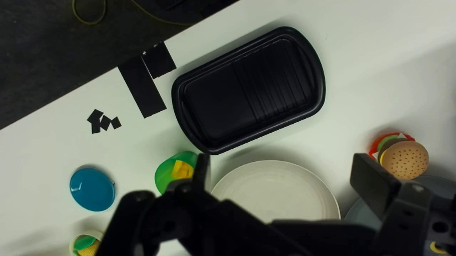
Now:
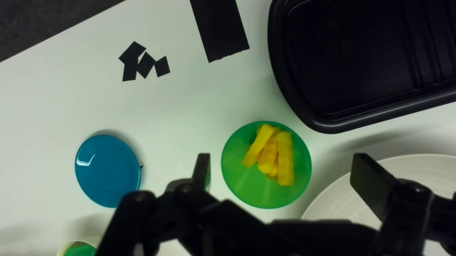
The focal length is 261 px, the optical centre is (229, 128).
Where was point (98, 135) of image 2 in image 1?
[82, 169]
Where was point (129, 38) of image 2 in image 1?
[91, 107]
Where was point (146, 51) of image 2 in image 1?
[104, 114]
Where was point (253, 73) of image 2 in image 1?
[171, 122]
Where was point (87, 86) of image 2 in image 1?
[69, 138]
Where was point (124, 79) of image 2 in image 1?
[92, 132]
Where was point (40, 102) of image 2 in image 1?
[38, 152]
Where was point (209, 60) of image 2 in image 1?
[144, 117]
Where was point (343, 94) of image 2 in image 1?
[222, 130]
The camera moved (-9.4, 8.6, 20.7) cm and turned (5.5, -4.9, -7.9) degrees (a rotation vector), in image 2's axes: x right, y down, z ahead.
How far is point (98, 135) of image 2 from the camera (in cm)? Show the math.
Match in image 1: (82, 169)
Lens distortion: small
Without the rotation = (82, 169) rotated by (-5.5, 4.9, 7.9) degrees = (102, 174)
Disparity in y = 174 - 135 = 39 px
Pixels from centre = 174 - 128 = 46 px
Depth = (focal length × move down - pixels from centre × move ahead) / disparity = (261 × 8.6 - 46 × 20.7) / 39 = (2244.6 - 952.2) / 39 = 1292.4 / 39 = 33.1 cm
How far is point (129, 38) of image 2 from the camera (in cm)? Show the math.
Match in image 1: (91, 107)
Lens distortion: small
Without the rotation = (91, 107) rotated by (-5.5, 4.9, 7.9) degrees = (121, 116)
Disparity in y = 116 - 38 = 78 px
Pixels from centre = 116 - 128 = -12 px
Depth = (focal length × move down - pixels from centre × move ahead) / disparity = (261 × 8.6 - (-12) × 20.7) / 78 = (2244.6 - (-248.4)) / 78 = 2493 / 78 = 32.0 cm
